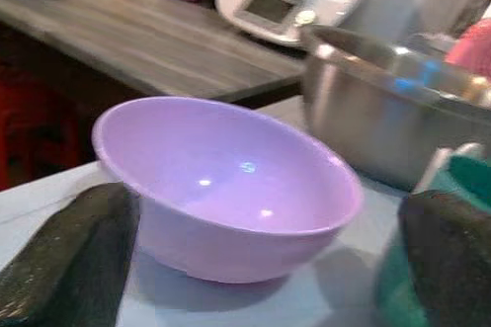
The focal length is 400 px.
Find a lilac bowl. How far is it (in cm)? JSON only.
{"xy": [244, 196], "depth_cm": 27.2}
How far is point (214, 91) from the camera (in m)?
0.491
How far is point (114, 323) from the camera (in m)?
0.083
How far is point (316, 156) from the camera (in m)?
0.257
